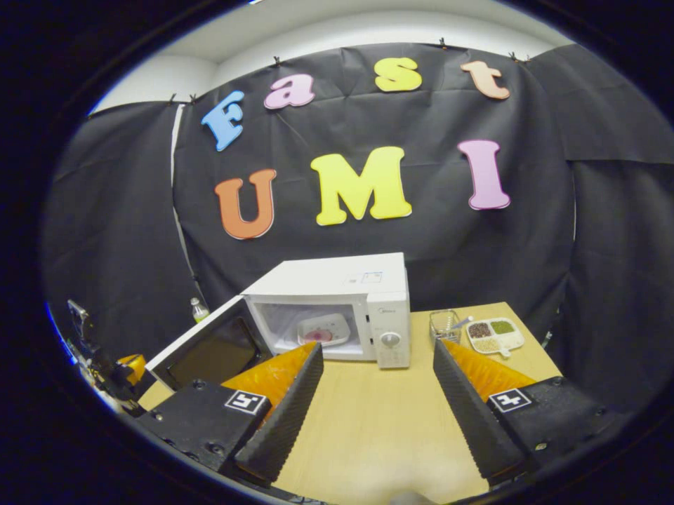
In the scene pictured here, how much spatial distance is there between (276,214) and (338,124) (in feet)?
1.560

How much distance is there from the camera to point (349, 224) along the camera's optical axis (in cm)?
85.4

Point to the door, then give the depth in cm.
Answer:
[209, 349], 38.5 cm

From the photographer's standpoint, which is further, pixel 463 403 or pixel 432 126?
pixel 432 126

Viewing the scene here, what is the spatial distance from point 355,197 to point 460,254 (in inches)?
18.30

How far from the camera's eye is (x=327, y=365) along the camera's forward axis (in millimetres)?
544

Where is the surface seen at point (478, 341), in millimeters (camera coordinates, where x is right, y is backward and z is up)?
(378, -481, -279)

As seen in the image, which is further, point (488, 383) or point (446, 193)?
point (446, 193)

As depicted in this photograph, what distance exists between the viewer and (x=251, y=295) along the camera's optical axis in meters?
0.532

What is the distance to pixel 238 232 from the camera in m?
0.869

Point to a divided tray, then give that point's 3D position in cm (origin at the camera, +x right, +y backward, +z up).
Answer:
(495,334), at (44.0, -48.2, -26.9)

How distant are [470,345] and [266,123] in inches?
46.25

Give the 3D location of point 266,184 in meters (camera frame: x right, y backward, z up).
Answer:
(-0.289, -0.835, 0.307)

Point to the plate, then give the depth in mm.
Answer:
(324, 328), 649 mm

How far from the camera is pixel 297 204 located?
86.2cm

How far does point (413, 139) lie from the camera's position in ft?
2.312

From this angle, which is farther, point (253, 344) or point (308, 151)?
point (308, 151)

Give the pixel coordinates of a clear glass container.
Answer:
(444, 325)

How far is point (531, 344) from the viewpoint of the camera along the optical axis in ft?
1.266

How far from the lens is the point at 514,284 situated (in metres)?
0.693

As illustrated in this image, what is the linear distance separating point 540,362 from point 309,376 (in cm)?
59.1
